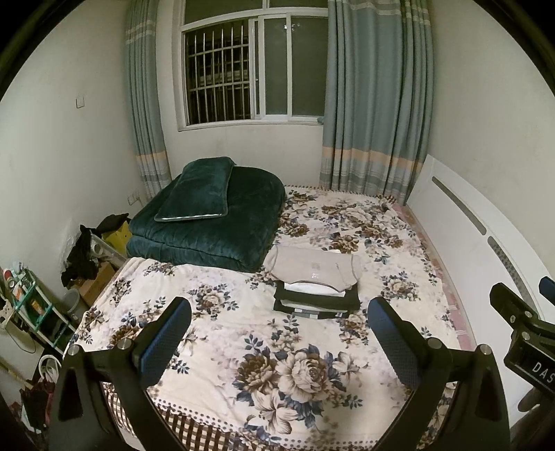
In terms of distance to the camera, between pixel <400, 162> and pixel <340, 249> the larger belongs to pixel <400, 162>.
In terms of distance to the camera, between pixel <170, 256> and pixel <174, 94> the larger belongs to pixel <174, 94>.
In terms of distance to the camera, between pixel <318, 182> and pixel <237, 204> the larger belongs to pixel <318, 182>.
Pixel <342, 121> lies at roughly 1.35 m from the camera.
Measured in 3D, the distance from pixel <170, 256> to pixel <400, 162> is 1.70 m.
